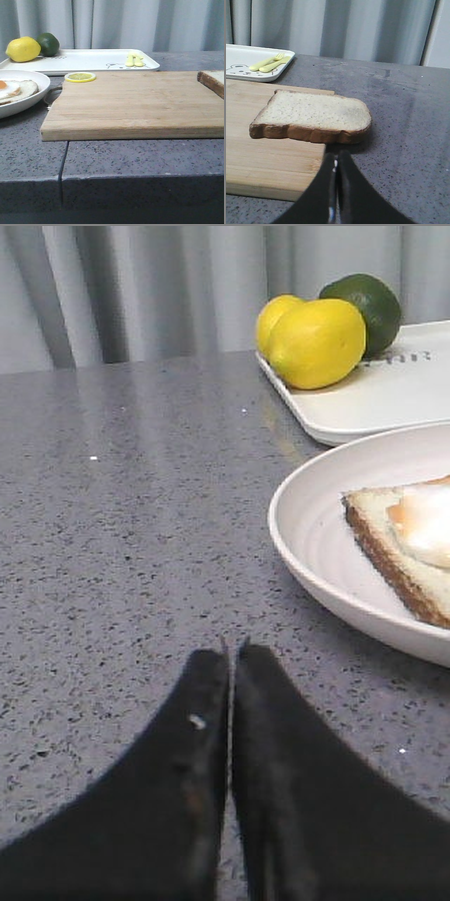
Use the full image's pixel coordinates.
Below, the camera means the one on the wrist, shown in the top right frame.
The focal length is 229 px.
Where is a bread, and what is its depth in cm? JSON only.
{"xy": [313, 115], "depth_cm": 28.2}
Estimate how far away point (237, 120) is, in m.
0.29
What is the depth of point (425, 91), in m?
0.50
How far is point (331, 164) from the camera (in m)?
0.10
